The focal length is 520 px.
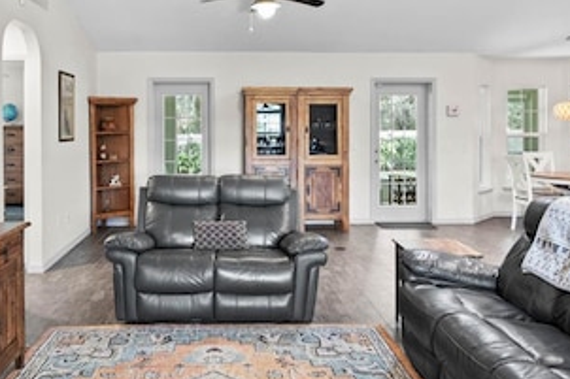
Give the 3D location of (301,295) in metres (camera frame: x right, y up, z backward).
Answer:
(0.09, -0.71, -3.72)

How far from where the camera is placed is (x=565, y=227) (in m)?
2.91

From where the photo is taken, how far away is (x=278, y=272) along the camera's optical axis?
3.67 meters

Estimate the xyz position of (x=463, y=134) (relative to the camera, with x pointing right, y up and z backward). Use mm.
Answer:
(2503, 820, -7632)

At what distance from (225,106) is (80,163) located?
85.0 inches

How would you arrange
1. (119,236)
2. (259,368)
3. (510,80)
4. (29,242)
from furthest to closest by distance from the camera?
(510,80), (29,242), (119,236), (259,368)

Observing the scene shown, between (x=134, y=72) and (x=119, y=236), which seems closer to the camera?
(x=119, y=236)

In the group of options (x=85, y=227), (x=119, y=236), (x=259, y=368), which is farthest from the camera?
(x=85, y=227)

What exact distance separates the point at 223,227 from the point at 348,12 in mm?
3232

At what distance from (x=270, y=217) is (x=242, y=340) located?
107cm

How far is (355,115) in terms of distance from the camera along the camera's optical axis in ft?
24.3

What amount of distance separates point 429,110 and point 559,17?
1.97m

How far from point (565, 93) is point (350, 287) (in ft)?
18.3

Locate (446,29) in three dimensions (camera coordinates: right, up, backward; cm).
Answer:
(199, 202, -650)

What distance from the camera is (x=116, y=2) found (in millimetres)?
5289

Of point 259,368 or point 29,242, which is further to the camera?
point 29,242

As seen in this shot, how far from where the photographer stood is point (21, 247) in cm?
299

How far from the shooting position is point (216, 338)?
3.49m

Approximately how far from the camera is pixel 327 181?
701 centimetres

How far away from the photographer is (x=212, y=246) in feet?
13.0

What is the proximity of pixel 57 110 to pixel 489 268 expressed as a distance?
162 inches

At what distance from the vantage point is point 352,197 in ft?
24.8
